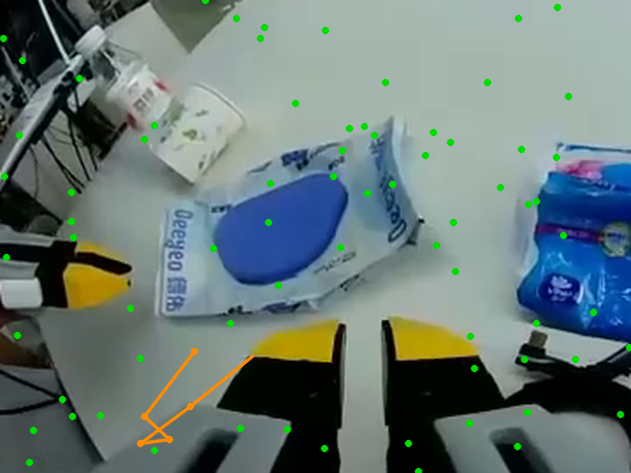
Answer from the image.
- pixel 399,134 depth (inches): 9.0
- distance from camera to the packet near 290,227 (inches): 9.8
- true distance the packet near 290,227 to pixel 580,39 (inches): 10.7
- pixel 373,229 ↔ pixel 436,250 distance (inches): 1.5
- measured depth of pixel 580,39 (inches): 8.1
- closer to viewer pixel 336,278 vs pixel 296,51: pixel 336,278
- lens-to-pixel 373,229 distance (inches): 8.4
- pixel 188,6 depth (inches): 141.2
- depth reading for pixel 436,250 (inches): 7.9
